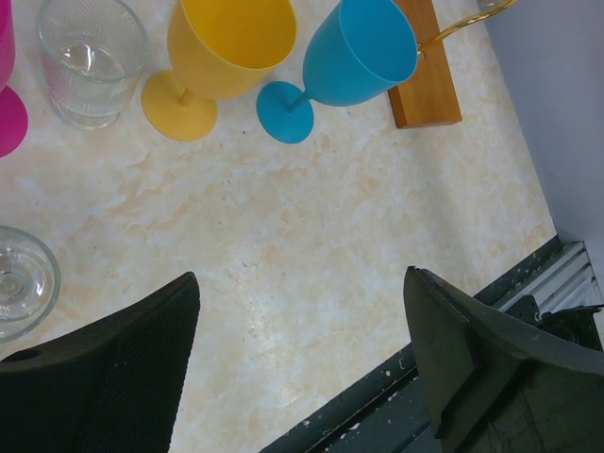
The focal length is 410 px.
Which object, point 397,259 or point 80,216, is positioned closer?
point 80,216

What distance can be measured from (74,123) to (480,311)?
0.367 m

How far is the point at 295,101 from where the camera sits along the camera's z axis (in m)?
0.454

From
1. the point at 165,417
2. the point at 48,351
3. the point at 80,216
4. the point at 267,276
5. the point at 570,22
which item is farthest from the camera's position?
the point at 570,22

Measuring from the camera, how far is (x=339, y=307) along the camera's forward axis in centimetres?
47.6

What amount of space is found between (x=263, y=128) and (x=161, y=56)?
12.6 cm

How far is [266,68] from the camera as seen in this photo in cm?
27.6

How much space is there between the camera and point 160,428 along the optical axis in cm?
10.6

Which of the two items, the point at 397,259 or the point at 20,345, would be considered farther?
the point at 397,259

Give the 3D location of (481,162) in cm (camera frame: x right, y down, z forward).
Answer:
(28.9, -10.2, 65.0)

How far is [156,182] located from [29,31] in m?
0.165

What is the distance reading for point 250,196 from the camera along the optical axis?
43.8 centimetres

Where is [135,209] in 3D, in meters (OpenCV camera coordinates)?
(-0.154, -0.016, 0.378)

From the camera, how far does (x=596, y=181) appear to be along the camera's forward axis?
0.716 meters

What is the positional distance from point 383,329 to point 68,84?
41.1 centimetres

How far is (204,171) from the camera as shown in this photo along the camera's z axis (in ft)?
1.366

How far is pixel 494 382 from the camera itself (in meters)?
0.080
